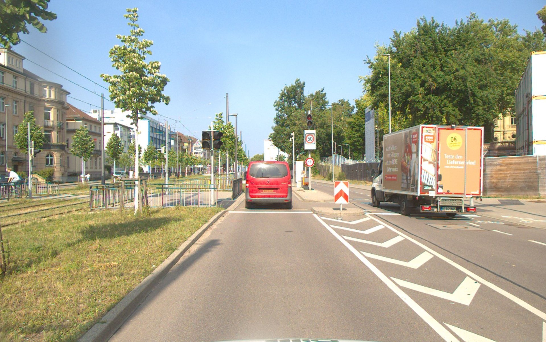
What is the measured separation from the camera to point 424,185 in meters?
14.9

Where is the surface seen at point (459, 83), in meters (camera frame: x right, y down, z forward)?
(16.57, -7.38, 41.83)

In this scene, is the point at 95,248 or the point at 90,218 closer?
the point at 95,248

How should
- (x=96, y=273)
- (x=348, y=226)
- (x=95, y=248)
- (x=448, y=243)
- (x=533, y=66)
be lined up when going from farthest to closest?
(x=533, y=66)
(x=348, y=226)
(x=448, y=243)
(x=95, y=248)
(x=96, y=273)

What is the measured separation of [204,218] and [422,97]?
37048 millimetres

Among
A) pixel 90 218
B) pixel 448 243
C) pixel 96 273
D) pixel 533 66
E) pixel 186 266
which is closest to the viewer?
pixel 96 273

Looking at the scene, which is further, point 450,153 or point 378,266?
point 450,153

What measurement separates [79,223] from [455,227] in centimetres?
1114

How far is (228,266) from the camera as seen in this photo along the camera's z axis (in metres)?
7.28

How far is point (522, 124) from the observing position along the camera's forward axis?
128 ft

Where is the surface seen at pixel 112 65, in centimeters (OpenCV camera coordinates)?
(-514, -304, 1434)

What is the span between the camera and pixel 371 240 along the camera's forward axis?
10.2 meters

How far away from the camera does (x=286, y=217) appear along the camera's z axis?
15.2 metres

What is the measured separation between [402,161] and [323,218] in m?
3.92

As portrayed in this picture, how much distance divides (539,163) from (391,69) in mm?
26239

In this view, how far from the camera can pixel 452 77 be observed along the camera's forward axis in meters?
42.8

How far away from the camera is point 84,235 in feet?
33.7

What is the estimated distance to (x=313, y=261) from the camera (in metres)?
7.78

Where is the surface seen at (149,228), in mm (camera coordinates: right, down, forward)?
(-3135, 1387, 11205)

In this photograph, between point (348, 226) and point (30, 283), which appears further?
point (348, 226)

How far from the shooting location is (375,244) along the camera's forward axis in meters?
9.58

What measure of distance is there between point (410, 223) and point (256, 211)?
6013mm

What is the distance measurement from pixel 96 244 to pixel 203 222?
3.97 meters
